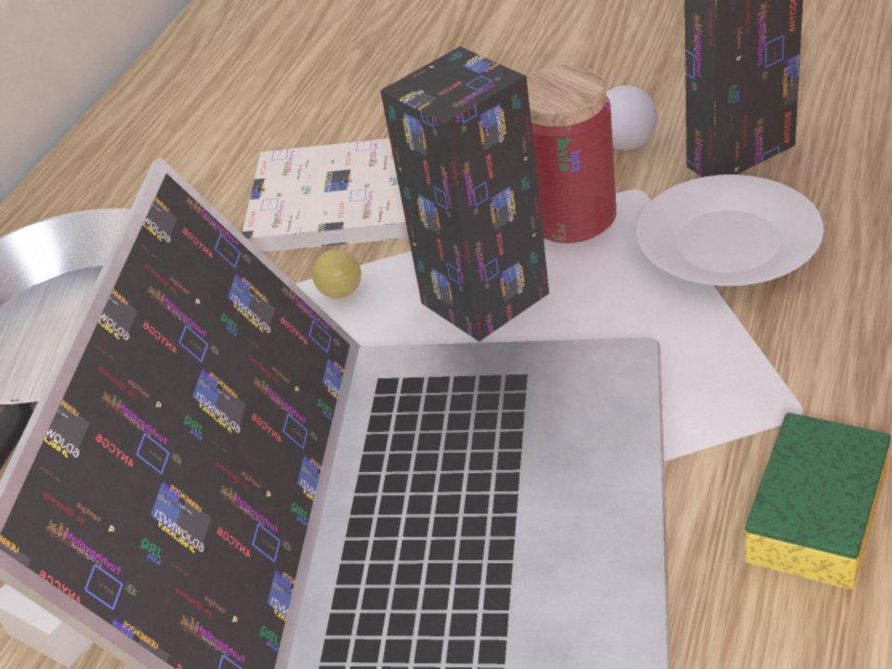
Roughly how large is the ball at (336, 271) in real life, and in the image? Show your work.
True size ≈ 3.9 cm
Opposite edges: (336, 249), (336, 297)
Size in the image = 297 - 249 = 48 px
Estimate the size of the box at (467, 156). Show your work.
True size ≈ 21.1 cm
Opposite edges: (447, 53), (500, 326)
Size in the image = √((500 - 447)² + (326 - 53)²) = 278 px
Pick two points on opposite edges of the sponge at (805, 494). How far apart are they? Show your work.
True size ≈ 6.9 cm
Opposite edges: (760, 482), (874, 513)
Size in the image = √((874 - 760)² + (513 - 482)²) = 118 px
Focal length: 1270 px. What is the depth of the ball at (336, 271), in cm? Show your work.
Distance from the camera = focal length · true size / size in the image = 1270 · 3.9 / 48 = 103.2 cm
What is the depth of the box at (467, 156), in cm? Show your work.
Distance from the camera = focal length · true size / size in the image = 1270 · 21.1 / 278 = 96.4 cm
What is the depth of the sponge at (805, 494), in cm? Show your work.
Distance from the camera = focal length · true size / size in the image = 1270 · 6.9 / 118 = 74.3 cm
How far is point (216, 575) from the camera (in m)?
0.746
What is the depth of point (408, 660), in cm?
75.2
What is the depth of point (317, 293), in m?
1.047
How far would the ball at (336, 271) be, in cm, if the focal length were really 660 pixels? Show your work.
Distance from the camera = focal length · true size / size in the image = 660 · 3.9 / 48 = 53.6 cm
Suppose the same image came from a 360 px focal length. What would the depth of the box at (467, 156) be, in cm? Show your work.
Distance from the camera = focal length · true size / size in the image = 360 · 21.1 / 278 = 27.3 cm
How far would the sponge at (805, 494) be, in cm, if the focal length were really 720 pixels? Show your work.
Distance from the camera = focal length · true size / size in the image = 720 · 6.9 / 118 = 42.1 cm
